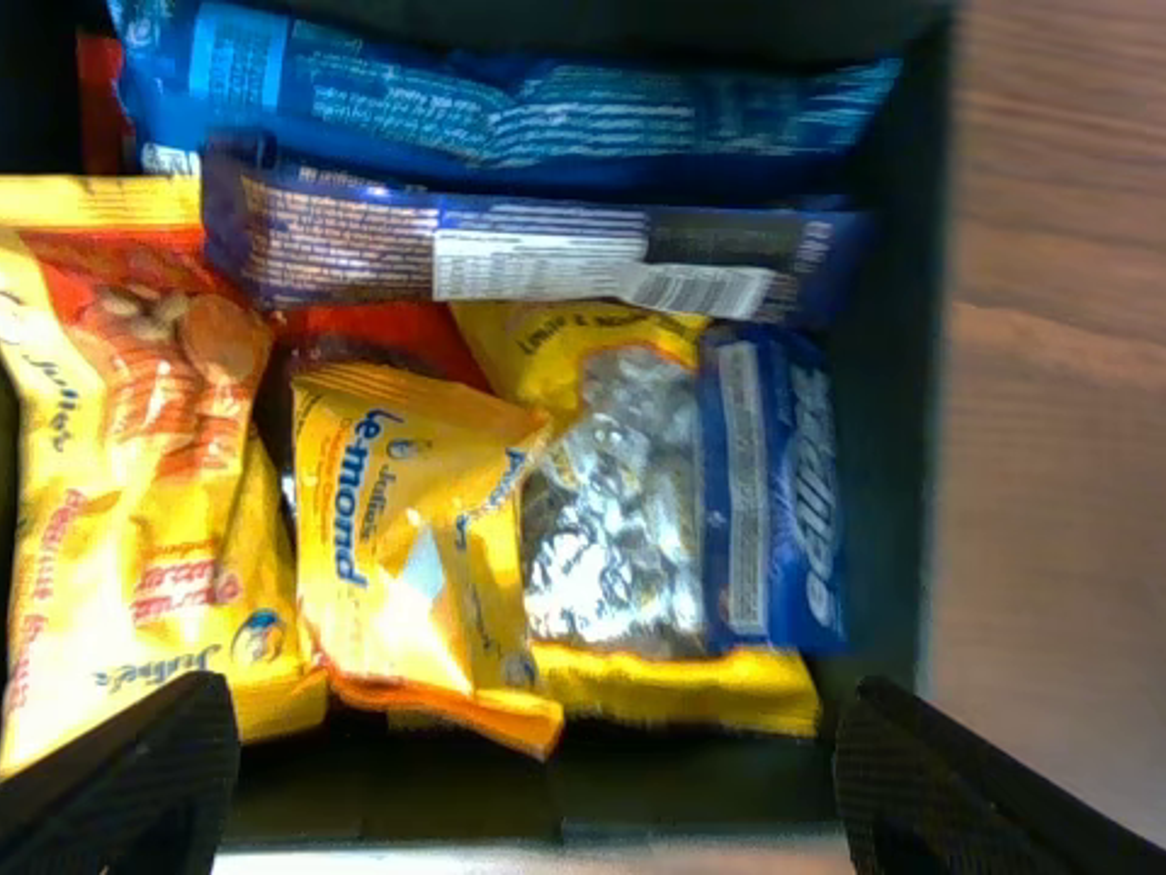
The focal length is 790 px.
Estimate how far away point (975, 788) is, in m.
0.07
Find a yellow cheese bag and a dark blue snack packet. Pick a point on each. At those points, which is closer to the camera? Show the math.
Yellow cheese bag: at (414, 450), depth ≈ 15.4 cm
Dark blue snack packet: at (763, 387), depth ≈ 18.5 cm
Compare the depths: 15.4 < 18.5
Closer to the camera: yellow cheese bag
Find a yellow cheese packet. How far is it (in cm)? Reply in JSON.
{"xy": [591, 360], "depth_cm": 18.0}
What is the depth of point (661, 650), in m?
0.19
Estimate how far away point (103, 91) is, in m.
0.17
